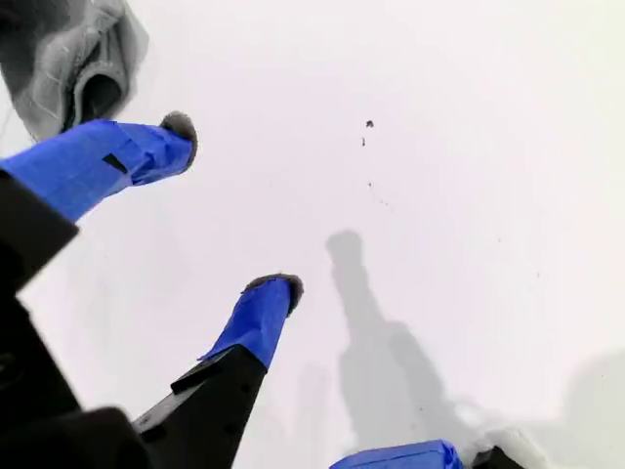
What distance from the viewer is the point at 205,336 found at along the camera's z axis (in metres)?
0.281

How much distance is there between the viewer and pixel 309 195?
0.805 feet

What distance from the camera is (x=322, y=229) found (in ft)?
0.793

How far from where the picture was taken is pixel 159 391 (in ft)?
0.983

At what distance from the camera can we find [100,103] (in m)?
0.312
